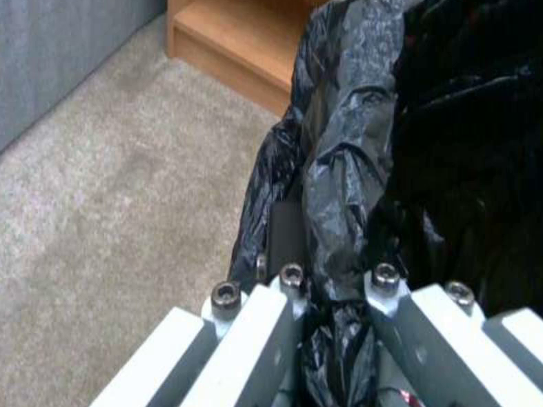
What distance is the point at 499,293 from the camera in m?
0.214

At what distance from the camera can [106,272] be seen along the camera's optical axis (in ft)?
1.387

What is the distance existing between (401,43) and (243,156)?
0.474m

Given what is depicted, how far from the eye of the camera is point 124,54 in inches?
25.26

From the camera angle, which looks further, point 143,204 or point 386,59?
point 143,204

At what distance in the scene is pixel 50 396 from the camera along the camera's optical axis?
0.346m

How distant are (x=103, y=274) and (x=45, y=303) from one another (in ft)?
0.202

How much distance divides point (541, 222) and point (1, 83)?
1.860ft

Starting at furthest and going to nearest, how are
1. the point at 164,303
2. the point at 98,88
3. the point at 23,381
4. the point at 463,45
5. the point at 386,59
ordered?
the point at 98,88 > the point at 164,303 > the point at 23,381 > the point at 463,45 > the point at 386,59

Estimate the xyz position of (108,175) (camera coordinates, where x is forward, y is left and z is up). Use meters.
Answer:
(0.497, 0.236, 0.031)

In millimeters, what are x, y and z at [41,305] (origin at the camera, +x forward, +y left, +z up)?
(387, 258, -85)

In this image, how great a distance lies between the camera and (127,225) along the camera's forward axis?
0.463 m

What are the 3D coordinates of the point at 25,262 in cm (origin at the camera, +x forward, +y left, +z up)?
(40.6, 28.9, -5.2)

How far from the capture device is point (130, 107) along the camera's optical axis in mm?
576

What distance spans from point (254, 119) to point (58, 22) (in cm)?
32.1

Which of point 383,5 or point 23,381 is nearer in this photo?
point 383,5

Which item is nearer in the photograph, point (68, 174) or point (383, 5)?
point (383, 5)

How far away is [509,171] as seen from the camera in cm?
19.8

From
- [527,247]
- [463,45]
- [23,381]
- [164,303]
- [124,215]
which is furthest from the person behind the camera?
[124,215]

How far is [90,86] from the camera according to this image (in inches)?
22.66

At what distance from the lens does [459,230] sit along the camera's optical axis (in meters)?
0.214

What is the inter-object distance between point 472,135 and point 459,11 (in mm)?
67

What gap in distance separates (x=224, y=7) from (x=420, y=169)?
60.1 centimetres
